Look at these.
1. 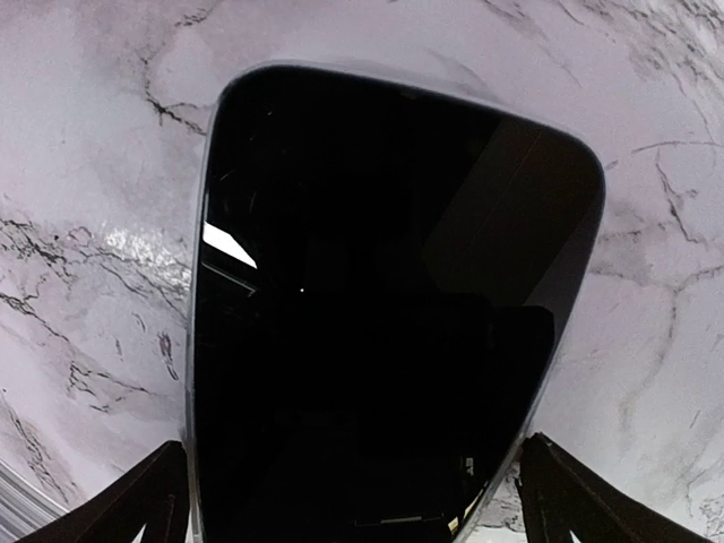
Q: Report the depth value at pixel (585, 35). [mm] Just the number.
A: 70
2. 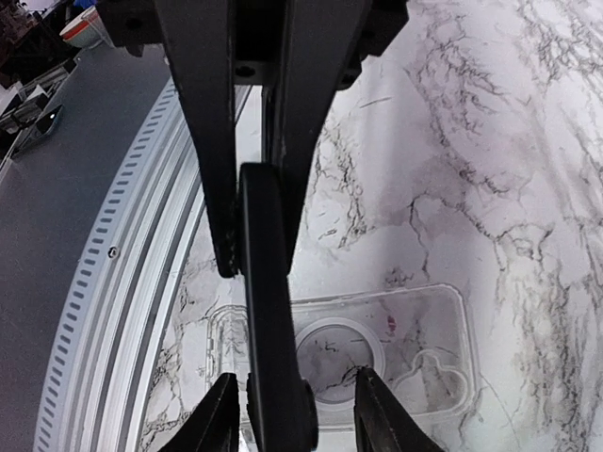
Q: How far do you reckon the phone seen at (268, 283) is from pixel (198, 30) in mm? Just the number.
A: 58
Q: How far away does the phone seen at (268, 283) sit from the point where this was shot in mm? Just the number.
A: 70
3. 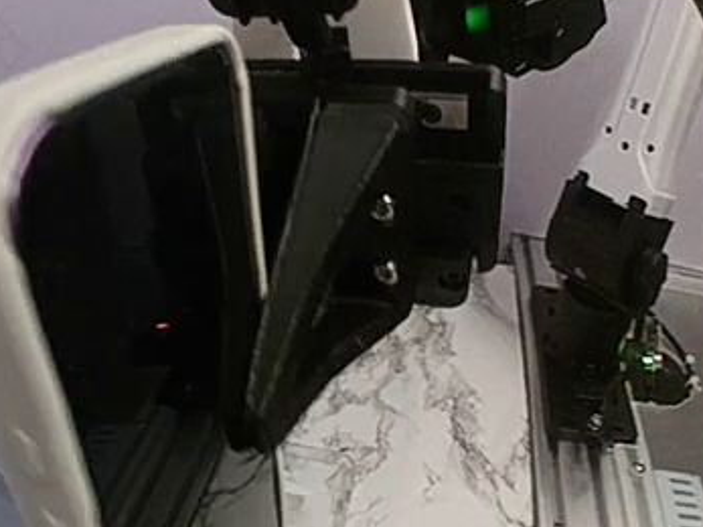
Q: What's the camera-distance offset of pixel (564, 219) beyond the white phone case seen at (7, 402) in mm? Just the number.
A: 406
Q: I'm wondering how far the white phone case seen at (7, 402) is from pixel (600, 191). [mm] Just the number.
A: 446
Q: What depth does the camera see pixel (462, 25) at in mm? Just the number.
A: 263
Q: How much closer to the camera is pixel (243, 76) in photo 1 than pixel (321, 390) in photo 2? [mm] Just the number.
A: 91
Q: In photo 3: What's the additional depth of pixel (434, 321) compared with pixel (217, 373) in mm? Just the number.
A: 435
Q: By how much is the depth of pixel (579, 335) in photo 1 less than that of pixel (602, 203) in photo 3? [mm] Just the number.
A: 368
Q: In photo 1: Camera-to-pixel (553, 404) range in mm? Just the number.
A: 92
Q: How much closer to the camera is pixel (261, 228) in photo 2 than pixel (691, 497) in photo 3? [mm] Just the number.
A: 337
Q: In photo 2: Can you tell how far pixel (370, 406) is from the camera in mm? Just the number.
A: 77
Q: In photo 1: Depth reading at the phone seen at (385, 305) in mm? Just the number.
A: 81
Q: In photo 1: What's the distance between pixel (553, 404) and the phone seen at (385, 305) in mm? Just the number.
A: 57
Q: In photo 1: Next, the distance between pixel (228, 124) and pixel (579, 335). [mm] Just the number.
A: 96
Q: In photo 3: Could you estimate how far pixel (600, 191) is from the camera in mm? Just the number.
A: 455
